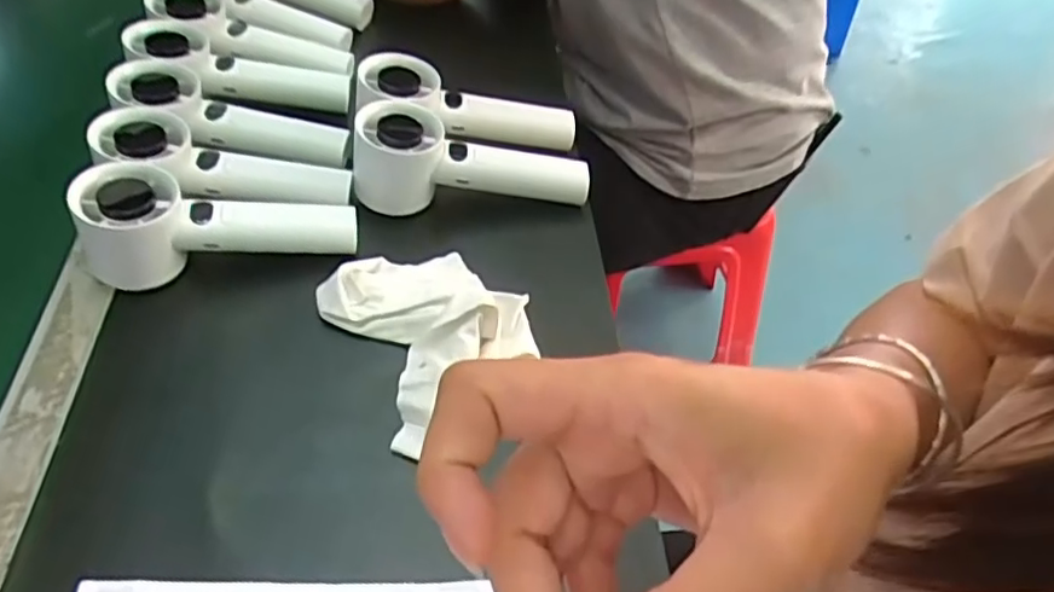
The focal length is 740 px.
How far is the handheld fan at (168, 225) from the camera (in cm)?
45.6
